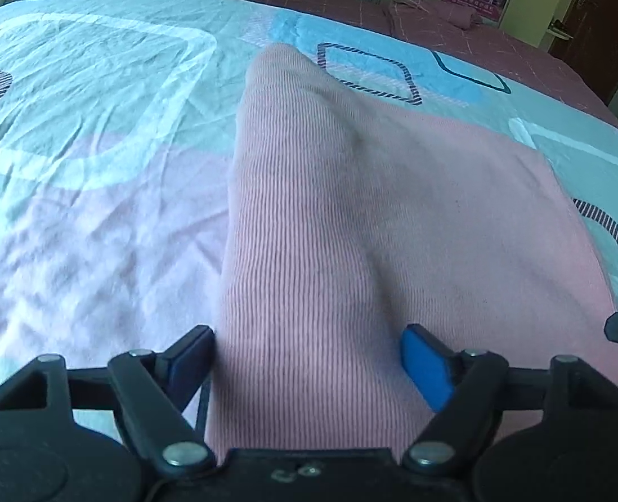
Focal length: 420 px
[INFO] point x=484, y=332 depth estimate (meters): 0.172
[INFO] point x=537, y=377 z-depth (meters): 0.089
[INFO] depth reading for point x=290, y=319 (meters): 0.139
[INFO] line length point x=537, y=377 to point x=422, y=331 (meters): 0.050
[INFO] range to point x=174, y=241 (meters): 0.200
[INFO] nearest pick (point x=549, y=156, point x=578, y=84): point x=549, y=156
[INFO] direct distance point x=549, y=156–point x=578, y=84 (meters): 1.563
